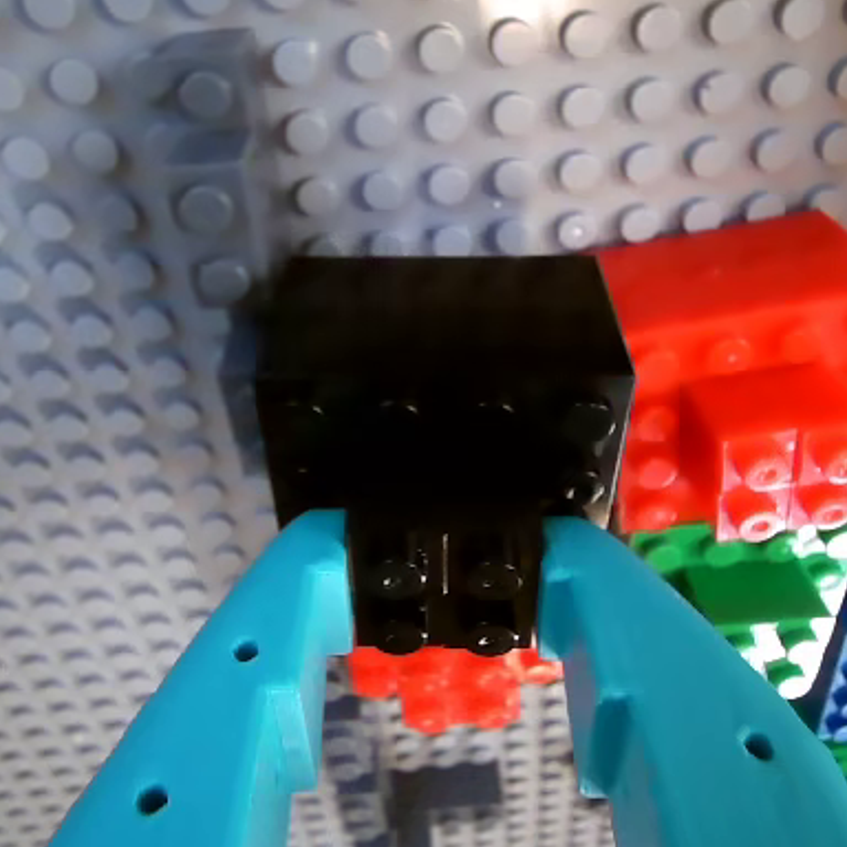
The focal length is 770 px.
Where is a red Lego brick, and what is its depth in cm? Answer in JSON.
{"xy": [742, 301], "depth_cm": 8.0}
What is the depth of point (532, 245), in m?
0.093
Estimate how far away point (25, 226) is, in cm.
8.7
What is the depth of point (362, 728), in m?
0.121
